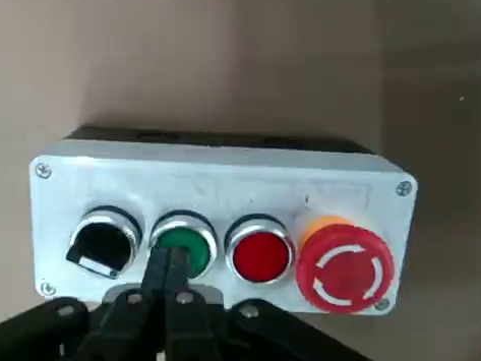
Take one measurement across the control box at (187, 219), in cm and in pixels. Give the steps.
Real size ≈ 16.7 cm
Endpoints: (31, 212), (408, 229)
Size in pixels = √((408 - 31)² + (229 - 212)²) = 377 px
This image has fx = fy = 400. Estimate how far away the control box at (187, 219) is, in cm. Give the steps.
Distance = focal length × real size / size in pixels = 400 × 16.7 / 377 = 17.7 cm
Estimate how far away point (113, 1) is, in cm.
21.6
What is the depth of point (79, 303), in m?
0.109
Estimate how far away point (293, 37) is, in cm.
22.0
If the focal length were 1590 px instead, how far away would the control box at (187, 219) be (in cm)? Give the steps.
Distance = focal length × real size / size in pixels = 1590 × 16.7 / 377 = 70.4 cm
